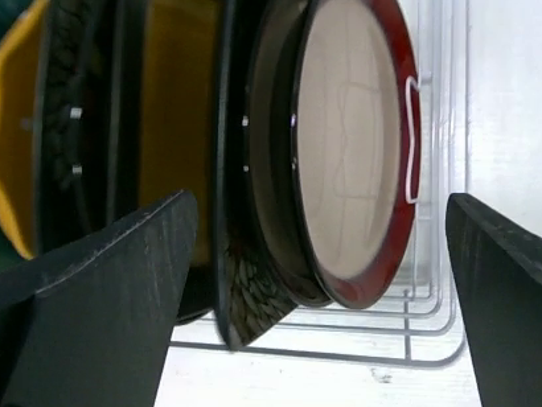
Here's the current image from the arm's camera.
[request] Does the TCP fall short of the yellow plate at (4,128) after 20 cm along its heading?
[a] Yes
[b] No
[reply] b
[request] distance left right from fingers to the yellow plate at (4,128)?
[a] left 16.3 cm
[b] right 16.3 cm
[reply] a
